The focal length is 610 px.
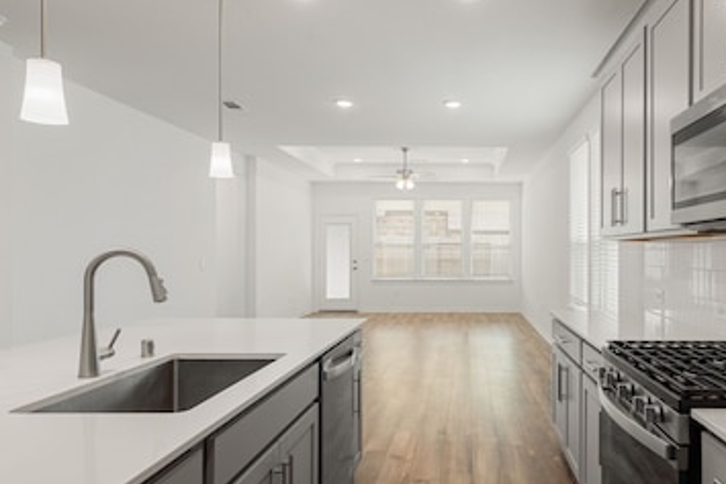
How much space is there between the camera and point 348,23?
141 inches

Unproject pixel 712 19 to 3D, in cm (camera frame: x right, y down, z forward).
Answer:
(116, -74, 187)

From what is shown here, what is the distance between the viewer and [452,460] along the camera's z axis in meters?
3.59

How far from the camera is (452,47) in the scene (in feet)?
12.8

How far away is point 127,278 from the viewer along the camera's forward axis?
234 inches

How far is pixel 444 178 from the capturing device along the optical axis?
1142 centimetres

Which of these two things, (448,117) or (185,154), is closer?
(448,117)

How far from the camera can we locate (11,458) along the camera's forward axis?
4.14 feet

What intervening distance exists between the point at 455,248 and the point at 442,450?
8.13 metres

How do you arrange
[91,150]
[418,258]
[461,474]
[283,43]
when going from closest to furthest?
[461,474] < [283,43] < [91,150] < [418,258]

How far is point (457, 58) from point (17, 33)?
2724 millimetres

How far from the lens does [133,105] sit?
6068mm

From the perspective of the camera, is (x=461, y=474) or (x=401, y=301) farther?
(x=401, y=301)

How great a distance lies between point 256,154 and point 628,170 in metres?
6.72

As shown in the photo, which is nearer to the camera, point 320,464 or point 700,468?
point 700,468

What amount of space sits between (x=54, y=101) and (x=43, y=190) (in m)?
3.04

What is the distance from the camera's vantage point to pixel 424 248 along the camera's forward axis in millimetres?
11828

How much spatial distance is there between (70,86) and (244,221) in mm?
4179

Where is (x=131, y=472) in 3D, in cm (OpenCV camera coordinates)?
(-40, 41, 115)

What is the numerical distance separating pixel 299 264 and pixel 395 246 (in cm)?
187

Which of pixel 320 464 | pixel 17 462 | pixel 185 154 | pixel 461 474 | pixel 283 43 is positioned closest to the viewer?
pixel 17 462

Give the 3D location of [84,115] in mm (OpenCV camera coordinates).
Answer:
(-2222, -1030, 5526)

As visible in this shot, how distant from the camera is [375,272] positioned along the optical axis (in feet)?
39.3
